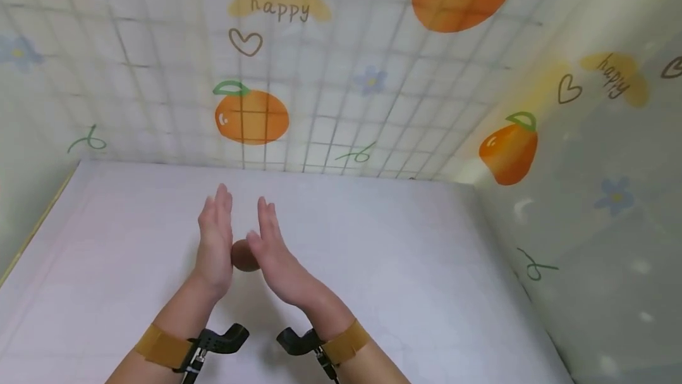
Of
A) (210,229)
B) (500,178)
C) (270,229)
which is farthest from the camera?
(500,178)

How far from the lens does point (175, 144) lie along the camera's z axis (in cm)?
70.8

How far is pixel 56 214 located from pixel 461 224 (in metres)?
0.918

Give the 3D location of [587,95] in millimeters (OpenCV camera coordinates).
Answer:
(422, -185, 577)

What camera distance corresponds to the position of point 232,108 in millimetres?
629

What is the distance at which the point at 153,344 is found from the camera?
0.333 m

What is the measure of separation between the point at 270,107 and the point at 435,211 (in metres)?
0.496

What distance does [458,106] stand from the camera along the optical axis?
2.227 feet

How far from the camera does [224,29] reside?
49.7cm

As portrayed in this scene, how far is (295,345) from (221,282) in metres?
0.142

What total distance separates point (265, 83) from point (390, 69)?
9.31 inches

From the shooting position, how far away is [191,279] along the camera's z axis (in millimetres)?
378

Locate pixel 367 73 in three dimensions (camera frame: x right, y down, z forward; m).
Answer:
(0.049, -0.245, 0.588)

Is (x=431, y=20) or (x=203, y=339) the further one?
(x=431, y=20)

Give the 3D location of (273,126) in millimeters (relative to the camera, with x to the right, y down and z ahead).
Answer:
(-151, -162, 686)

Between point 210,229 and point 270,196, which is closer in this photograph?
point 210,229

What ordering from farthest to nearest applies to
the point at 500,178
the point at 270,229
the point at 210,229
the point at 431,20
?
1. the point at 500,178
2. the point at 431,20
3. the point at 270,229
4. the point at 210,229

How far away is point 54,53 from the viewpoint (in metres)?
0.510

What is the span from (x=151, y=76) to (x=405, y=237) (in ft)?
2.086

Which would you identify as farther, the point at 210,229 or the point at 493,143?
the point at 493,143

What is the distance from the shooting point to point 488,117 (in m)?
0.708

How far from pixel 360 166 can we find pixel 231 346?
57.1cm

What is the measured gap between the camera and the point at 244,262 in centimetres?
45.0
